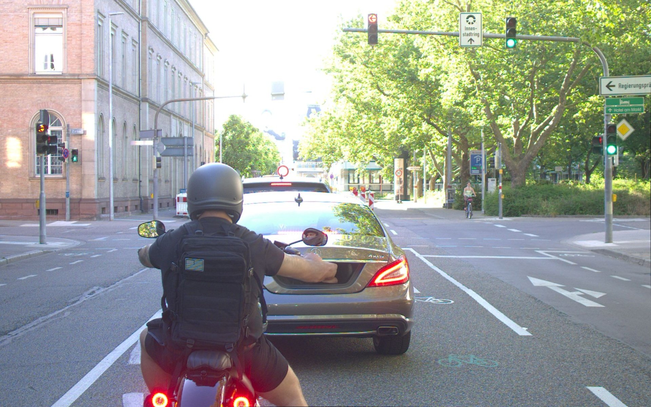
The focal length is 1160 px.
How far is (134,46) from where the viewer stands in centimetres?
5662

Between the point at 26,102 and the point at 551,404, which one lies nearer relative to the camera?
the point at 551,404

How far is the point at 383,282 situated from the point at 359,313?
37cm

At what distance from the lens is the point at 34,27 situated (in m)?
48.3

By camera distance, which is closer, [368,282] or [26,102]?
[368,282]

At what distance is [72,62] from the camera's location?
1919 inches

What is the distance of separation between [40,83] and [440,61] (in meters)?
21.4

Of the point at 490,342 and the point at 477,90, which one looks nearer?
the point at 490,342

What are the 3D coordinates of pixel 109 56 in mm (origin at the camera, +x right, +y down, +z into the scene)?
(-9318, -6191, 50553)

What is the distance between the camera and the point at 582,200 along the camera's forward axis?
53.0m

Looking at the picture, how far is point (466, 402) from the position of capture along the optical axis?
819 centimetres

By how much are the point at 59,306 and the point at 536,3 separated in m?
38.5

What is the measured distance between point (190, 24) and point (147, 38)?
17.3m

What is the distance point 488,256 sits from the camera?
2494 centimetres

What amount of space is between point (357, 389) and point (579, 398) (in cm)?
162

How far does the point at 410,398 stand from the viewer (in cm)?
831

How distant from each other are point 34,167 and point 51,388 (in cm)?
4099

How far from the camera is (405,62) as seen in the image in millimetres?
75092

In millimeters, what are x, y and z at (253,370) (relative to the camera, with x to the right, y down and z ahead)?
(-306, 741, 5075)

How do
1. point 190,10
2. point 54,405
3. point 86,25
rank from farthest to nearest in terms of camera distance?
point 190,10 → point 86,25 → point 54,405

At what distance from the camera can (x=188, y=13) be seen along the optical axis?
74.6 meters

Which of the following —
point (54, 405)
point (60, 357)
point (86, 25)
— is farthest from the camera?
point (86, 25)

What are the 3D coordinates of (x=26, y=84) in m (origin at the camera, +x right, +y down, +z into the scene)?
(-12.32, -4.76, 48.30)
